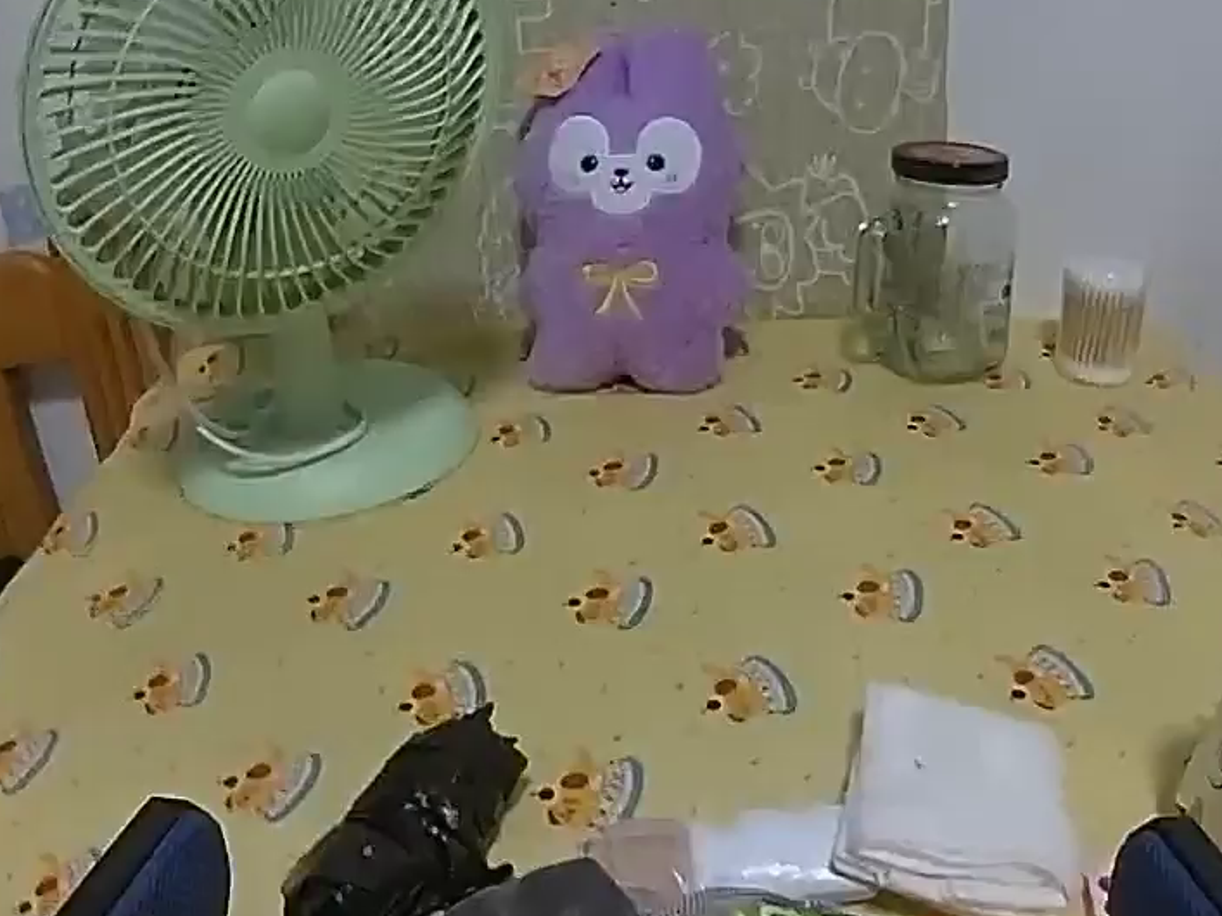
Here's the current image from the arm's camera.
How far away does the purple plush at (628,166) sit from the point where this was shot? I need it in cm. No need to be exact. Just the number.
60
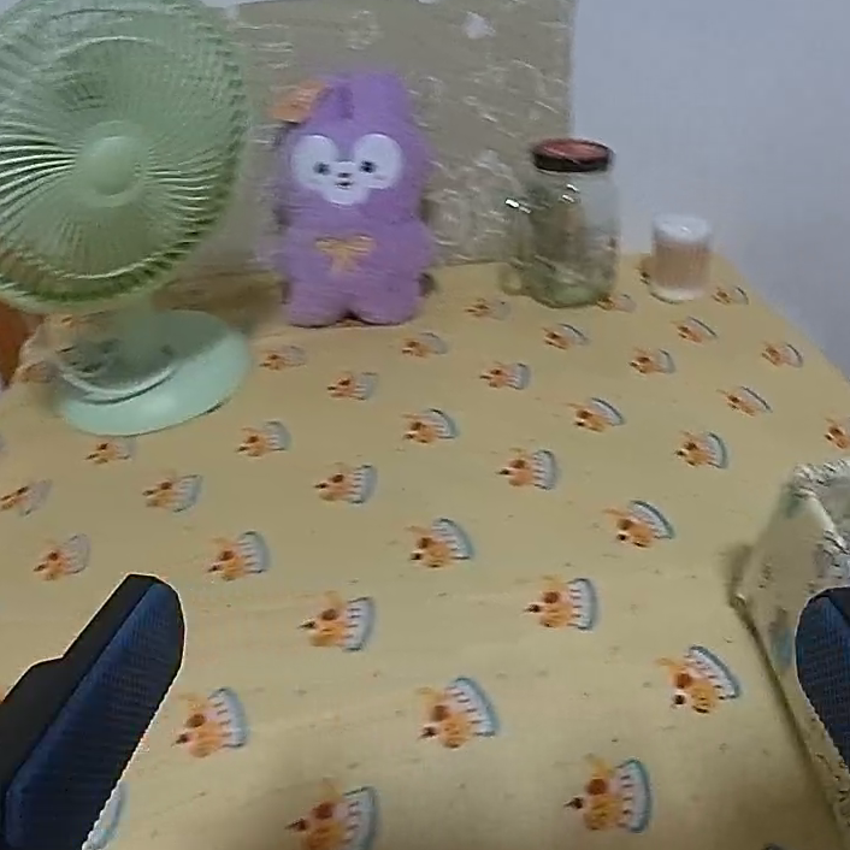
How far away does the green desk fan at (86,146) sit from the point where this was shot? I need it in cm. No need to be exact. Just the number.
37
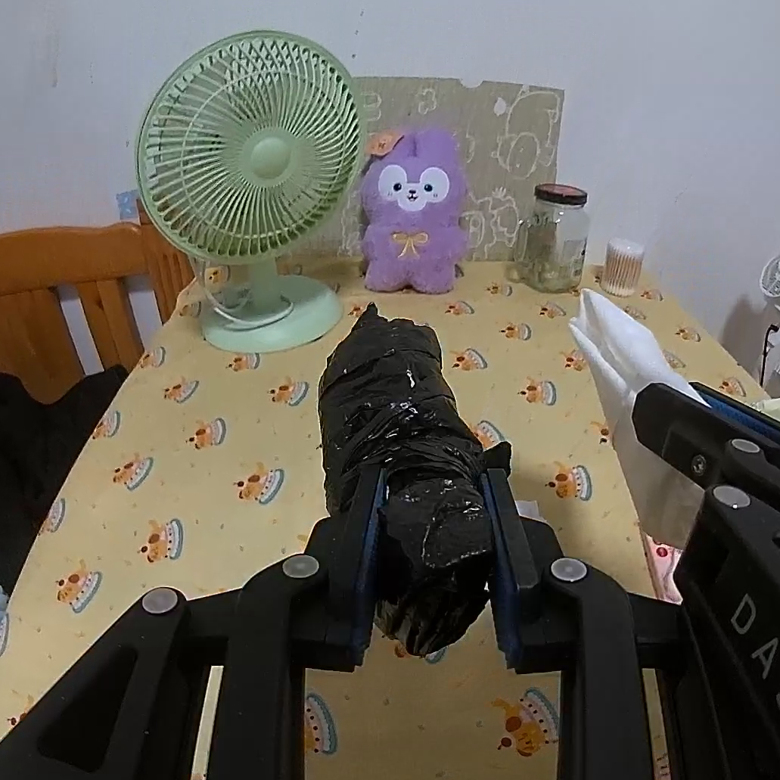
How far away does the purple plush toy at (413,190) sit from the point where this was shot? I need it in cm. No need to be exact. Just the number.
56
